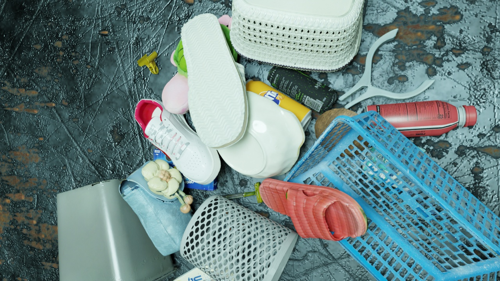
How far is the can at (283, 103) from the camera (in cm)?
70.2
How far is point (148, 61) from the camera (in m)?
0.78
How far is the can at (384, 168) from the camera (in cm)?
65.3
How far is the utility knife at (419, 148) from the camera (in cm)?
63.3
